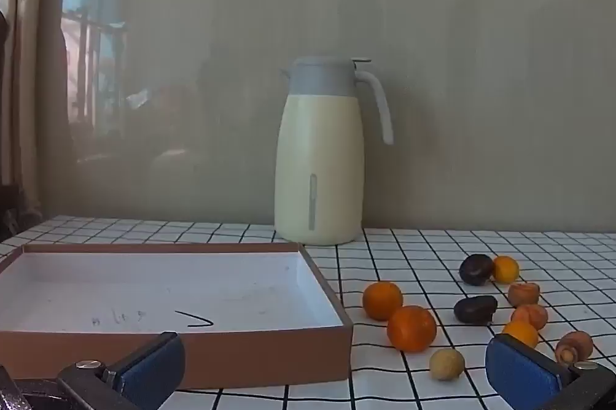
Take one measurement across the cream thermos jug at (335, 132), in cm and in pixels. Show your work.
Actual size: about 27.1 cm
Endpoints: (326, 244), (342, 58)
Apparent size = sqrt((342 - 326)^2 + (244 - 58)^2) = 187 px
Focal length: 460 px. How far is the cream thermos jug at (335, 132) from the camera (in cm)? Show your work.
Distance from the camera = focal length * actual size / apparent size = 460 * 27.1 / 187 = 66.7 cm
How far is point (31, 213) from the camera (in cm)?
75.5
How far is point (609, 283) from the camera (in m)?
0.544
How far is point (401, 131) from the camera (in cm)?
77.8
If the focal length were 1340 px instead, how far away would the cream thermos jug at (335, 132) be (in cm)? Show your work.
Distance from the camera = focal length * actual size / apparent size = 1340 * 27.1 / 187 = 194.2 cm
